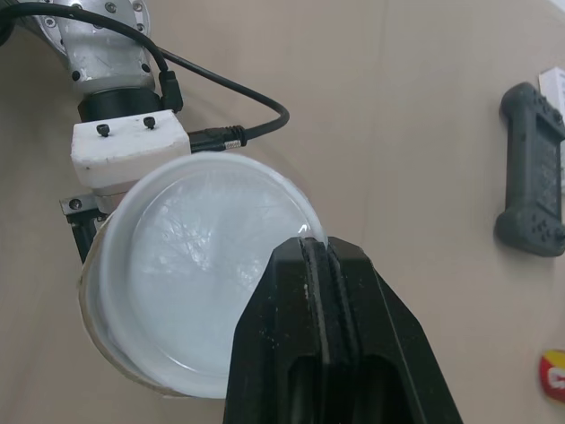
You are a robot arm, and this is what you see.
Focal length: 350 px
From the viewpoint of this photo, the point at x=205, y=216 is 11.1 cm away.
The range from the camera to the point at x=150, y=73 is 22.2 cm.
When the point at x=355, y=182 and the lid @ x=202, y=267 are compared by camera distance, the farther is the point at x=355, y=182.
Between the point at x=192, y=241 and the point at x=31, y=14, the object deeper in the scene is the point at x=31, y=14.
